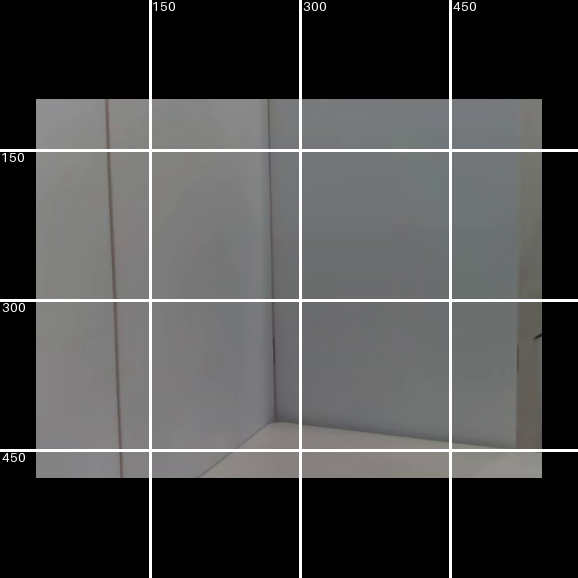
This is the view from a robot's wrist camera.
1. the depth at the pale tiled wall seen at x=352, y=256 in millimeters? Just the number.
783
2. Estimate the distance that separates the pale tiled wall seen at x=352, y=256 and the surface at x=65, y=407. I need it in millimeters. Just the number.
497
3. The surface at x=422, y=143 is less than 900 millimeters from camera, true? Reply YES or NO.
YES
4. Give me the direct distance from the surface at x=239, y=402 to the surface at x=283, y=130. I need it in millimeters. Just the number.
456
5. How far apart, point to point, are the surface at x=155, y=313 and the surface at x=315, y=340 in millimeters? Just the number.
350
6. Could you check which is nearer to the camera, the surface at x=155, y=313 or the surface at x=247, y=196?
surface at x=155, y=313
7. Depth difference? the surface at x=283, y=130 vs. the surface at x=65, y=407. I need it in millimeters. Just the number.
400
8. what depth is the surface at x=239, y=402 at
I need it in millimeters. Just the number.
733
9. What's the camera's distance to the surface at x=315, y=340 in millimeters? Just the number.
823
